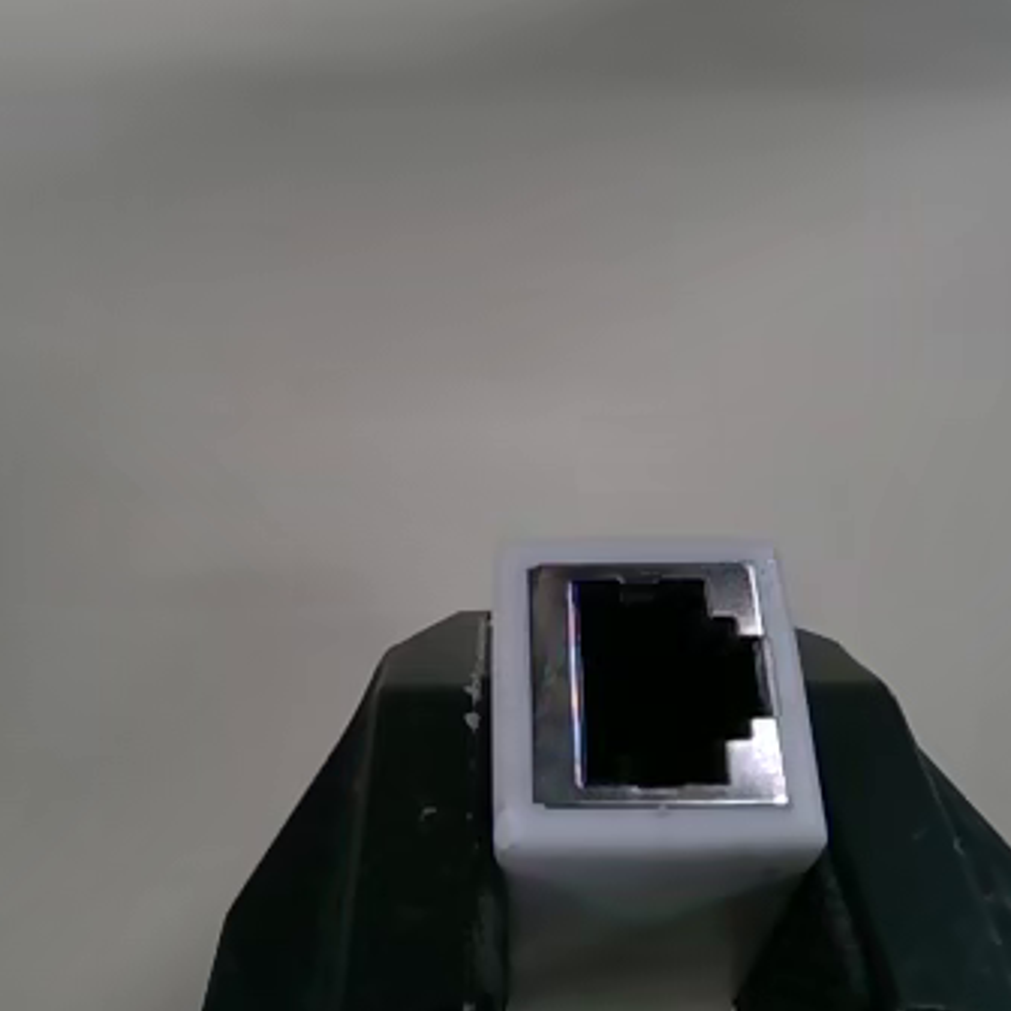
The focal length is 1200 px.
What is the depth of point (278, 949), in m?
0.063
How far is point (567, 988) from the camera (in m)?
0.080
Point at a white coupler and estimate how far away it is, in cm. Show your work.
Position in the image: (657, 859)
Edge pixels: (494, 783), (816, 783)
Size in pixels = 816 - 494 = 322 px
True size ≈ 1.8 cm
Depth = focal length × true size / size in pixels = 1200 × 1.8 / 322 = 6.7 cm
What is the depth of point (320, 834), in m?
0.070
